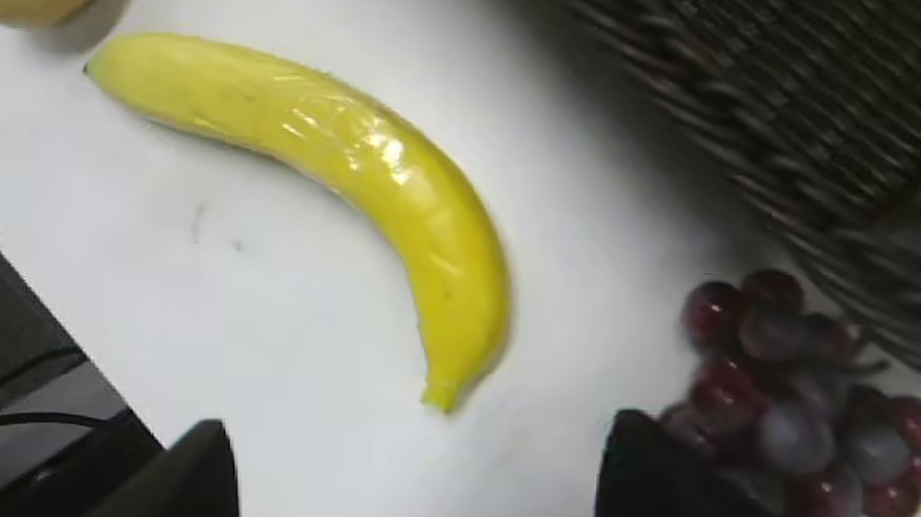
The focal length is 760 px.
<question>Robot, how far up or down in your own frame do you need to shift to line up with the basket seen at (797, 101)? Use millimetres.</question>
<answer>up 37</answer>
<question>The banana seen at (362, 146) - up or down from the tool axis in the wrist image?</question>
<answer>up</answer>
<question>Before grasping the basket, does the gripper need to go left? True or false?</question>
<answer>False</answer>
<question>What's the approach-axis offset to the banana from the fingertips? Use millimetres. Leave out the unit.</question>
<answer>142</answer>
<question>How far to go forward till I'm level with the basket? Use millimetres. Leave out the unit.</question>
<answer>142</answer>
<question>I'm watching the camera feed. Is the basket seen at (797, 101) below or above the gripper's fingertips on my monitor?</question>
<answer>Above</answer>
